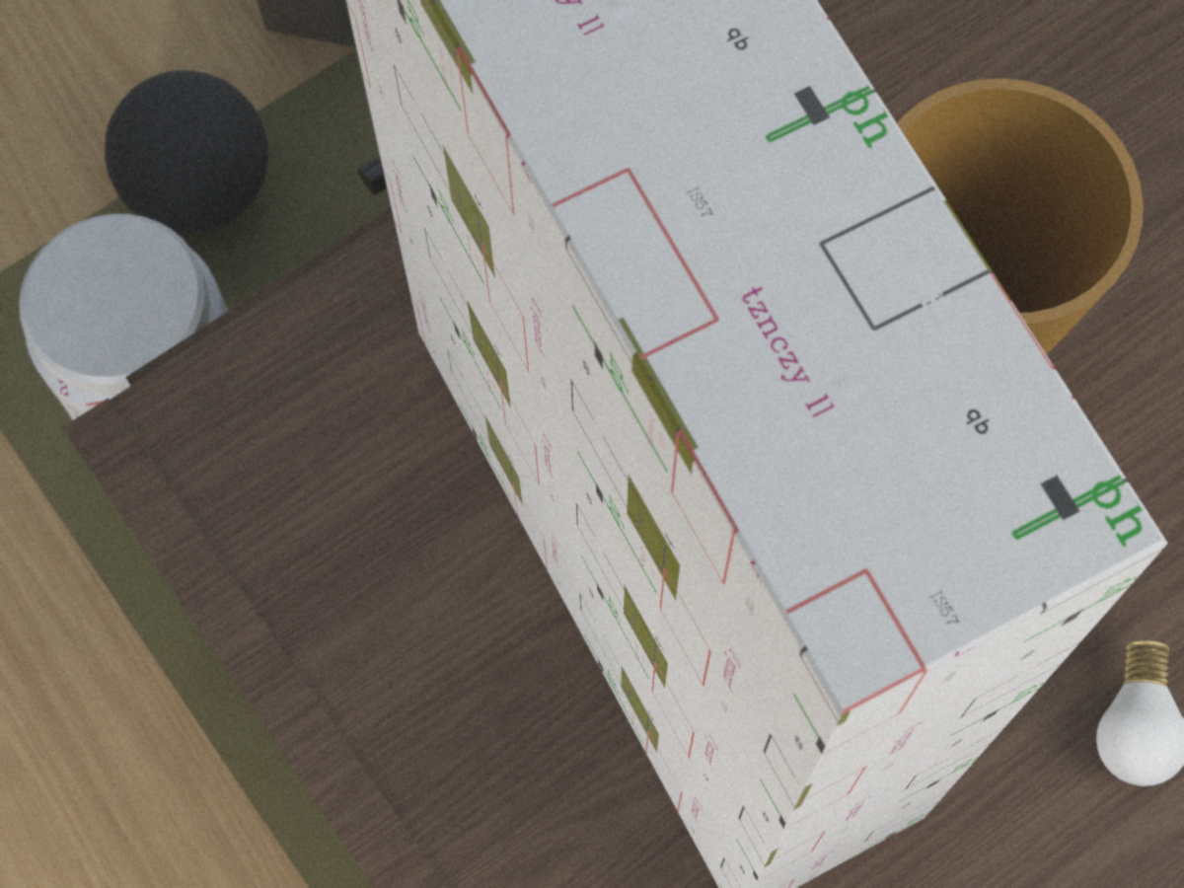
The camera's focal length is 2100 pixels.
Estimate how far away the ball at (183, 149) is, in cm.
81.0
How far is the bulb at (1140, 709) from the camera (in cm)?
58.3
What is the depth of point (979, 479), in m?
0.331
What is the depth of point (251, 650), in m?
0.595
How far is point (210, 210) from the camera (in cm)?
83.5
